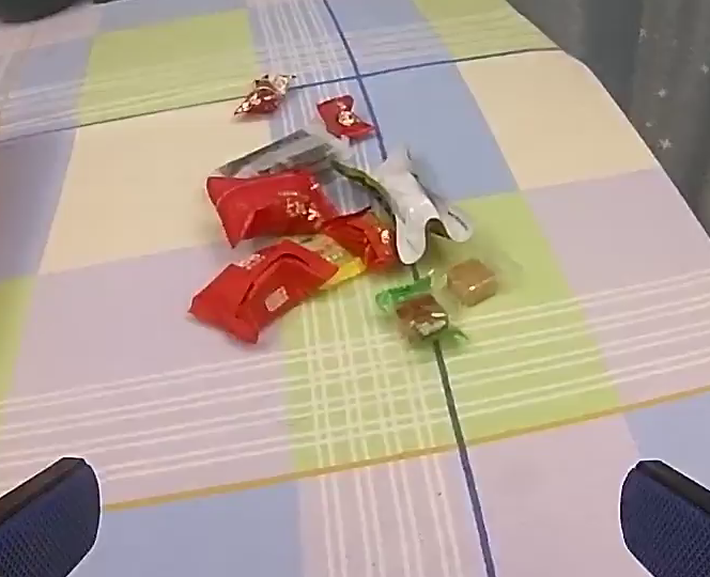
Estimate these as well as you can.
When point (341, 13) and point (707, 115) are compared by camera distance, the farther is point (707, 115).
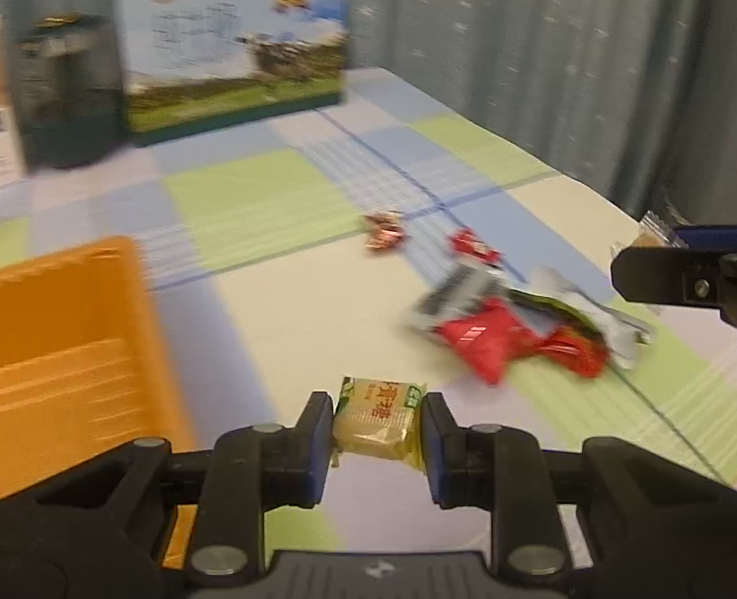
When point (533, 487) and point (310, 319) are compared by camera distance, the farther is point (310, 319).
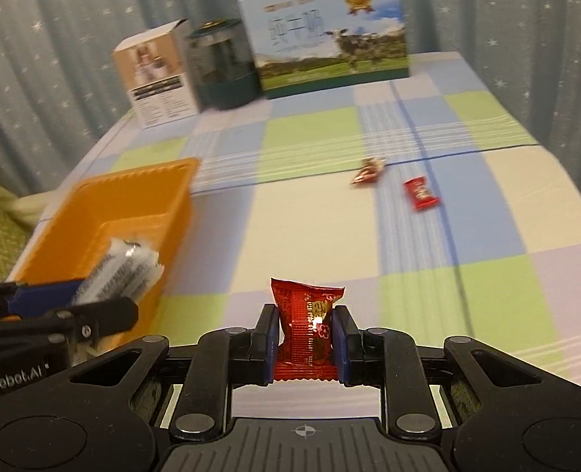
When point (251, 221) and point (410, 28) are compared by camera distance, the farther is point (410, 28).
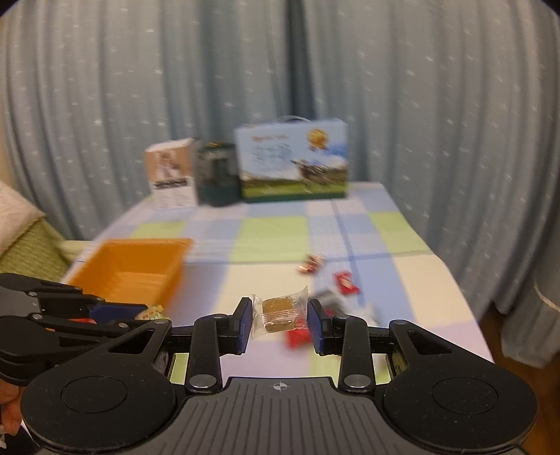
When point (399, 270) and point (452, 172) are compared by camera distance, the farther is point (452, 172).
